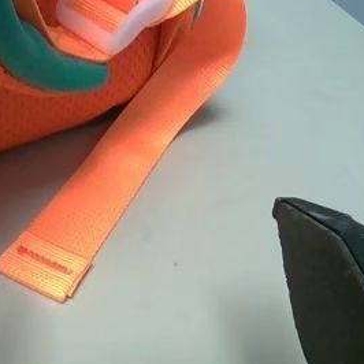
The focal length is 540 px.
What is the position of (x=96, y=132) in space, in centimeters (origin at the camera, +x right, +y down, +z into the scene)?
(-3.7, -2.2, 23.3)

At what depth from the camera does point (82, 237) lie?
177mm

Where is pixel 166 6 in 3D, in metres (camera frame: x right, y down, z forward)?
(-0.006, -0.063, 0.197)

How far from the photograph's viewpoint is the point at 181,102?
24.1 cm

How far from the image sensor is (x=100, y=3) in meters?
0.186

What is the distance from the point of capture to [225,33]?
0.236m

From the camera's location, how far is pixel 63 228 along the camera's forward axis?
0.178 m

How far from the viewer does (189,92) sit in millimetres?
243

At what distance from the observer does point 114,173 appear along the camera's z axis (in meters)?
0.205

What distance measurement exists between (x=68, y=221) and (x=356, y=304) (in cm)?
10.8

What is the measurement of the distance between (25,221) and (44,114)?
0.130 feet

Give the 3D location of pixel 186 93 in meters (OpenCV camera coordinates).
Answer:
(0.001, -0.039, 0.243)

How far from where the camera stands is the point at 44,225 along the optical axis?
0.582 ft

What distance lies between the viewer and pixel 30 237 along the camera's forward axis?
17.2cm
